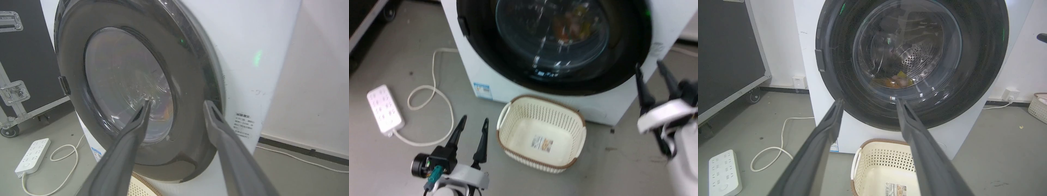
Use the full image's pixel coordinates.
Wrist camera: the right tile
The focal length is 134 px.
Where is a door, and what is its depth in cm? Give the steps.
Position in the image: (971, 81)
Edge pixels: (817, 65), (1001, 65)
Size in the image = 1001 − 817 = 184 px
Actual size ≈ 49.1 cm
Depth = focal length × actual size ÷ size in the image = 134 × 49.1 ÷ 184 = 35.8 cm
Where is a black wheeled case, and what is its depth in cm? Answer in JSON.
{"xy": [725, 54], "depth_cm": 69.7}
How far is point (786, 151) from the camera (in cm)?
64.6
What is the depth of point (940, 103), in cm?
41.7
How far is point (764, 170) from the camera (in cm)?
56.4
